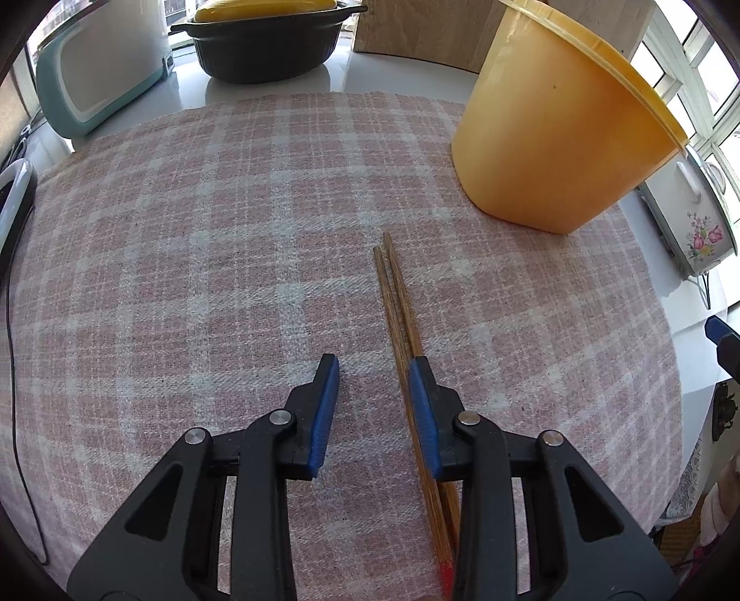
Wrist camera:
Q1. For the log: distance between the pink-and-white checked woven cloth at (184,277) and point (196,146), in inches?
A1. 4.2in.

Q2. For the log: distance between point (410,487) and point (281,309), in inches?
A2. 4.2in.

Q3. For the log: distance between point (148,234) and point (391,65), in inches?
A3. 12.4in.

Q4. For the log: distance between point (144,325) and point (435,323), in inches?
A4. 6.0in.

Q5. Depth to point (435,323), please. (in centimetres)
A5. 14.4cm.

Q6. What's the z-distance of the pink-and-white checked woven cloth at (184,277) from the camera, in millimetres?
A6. 126mm.

